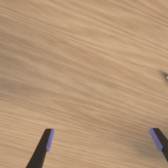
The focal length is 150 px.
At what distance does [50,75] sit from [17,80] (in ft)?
0.094

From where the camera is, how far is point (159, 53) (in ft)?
0.380

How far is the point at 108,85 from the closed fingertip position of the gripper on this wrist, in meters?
0.037

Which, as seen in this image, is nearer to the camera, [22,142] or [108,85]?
[108,85]

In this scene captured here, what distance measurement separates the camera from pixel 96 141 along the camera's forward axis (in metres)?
0.161

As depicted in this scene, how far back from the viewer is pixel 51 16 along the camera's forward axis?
0.339 feet

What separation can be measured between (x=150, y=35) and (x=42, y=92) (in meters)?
0.099

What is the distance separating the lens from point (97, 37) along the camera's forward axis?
0.110m

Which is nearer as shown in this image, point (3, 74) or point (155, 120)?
point (3, 74)

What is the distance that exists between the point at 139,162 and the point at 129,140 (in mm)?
42

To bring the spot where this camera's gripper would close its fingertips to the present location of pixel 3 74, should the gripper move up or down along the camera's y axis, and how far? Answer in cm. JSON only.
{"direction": "up", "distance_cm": 4.5}

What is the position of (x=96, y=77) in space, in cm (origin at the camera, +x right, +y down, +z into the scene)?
(1.0, -0.5, 12.5)

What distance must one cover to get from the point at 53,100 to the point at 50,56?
0.042 m

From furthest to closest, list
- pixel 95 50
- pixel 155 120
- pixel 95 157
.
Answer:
pixel 95 157 → pixel 155 120 → pixel 95 50

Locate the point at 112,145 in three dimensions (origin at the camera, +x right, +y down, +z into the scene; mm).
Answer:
(32, 69, 164)

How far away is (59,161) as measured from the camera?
17.6 cm

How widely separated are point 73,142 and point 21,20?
127mm

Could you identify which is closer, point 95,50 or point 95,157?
point 95,50

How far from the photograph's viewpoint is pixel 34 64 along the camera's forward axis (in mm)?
120

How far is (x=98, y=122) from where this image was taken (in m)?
0.148

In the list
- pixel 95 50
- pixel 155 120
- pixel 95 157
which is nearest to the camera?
pixel 95 50

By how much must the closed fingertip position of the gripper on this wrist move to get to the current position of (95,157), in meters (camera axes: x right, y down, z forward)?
(-0.001, 0.049, 0.055)

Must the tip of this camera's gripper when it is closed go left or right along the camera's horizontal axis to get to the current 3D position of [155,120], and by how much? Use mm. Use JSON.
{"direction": "right", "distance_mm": 57}

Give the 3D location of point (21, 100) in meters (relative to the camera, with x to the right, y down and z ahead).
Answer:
(-0.058, 0.015, 0.136)

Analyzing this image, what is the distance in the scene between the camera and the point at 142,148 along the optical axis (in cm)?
16.6

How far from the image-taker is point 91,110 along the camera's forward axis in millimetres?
142

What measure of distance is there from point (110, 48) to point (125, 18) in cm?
2.3
